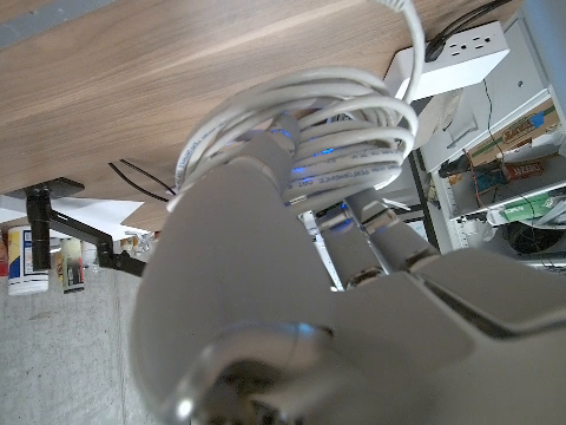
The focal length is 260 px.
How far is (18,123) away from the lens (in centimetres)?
34.7

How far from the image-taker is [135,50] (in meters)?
0.298

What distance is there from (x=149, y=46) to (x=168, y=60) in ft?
0.089

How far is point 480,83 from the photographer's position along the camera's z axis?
148.3cm

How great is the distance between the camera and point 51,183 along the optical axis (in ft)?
1.815

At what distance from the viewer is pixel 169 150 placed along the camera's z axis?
0.521m

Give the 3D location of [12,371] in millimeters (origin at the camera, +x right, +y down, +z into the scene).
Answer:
(-1009, 544, 835)

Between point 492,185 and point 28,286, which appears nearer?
point 28,286

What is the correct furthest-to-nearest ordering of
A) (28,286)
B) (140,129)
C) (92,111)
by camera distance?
(28,286) > (140,129) > (92,111)

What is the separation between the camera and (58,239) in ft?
3.182

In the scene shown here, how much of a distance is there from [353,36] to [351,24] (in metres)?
0.020

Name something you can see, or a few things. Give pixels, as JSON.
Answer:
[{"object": "coil", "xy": [346, 131]}]

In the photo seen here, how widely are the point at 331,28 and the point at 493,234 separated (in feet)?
6.405

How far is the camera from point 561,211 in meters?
1.314

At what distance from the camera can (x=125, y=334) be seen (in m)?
1.463

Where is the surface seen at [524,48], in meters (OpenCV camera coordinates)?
(0.988, -0.618, 1.246)

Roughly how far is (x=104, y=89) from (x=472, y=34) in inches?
20.24

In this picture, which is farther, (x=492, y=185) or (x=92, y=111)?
(x=492, y=185)
